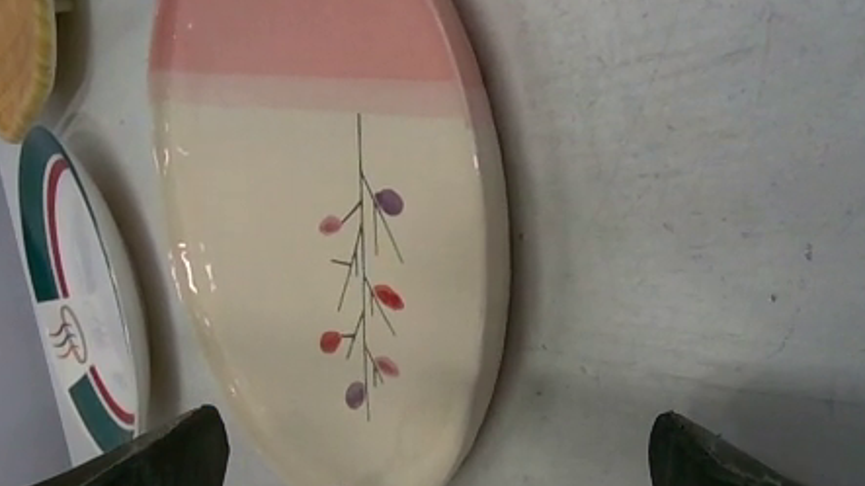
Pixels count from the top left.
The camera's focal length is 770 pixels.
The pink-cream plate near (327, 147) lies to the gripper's left.
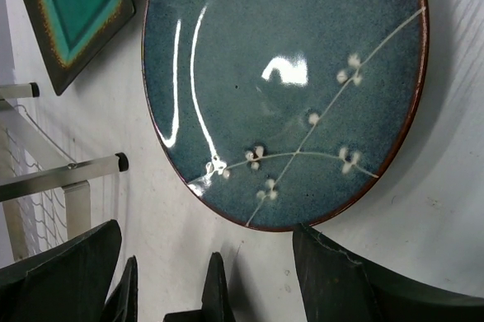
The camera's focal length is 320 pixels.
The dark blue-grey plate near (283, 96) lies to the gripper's right.
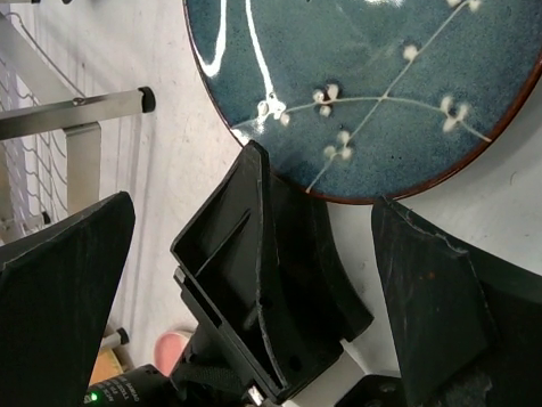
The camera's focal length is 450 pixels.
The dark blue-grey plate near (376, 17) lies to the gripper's right.
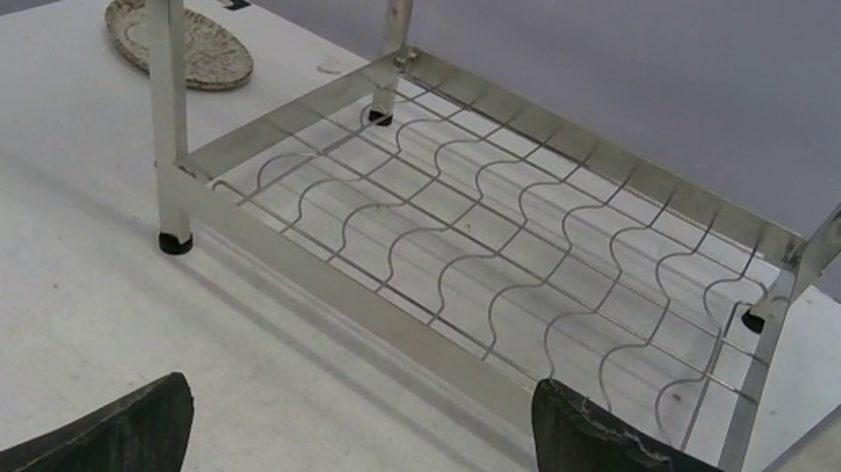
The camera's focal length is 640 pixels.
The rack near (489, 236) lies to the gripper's right.
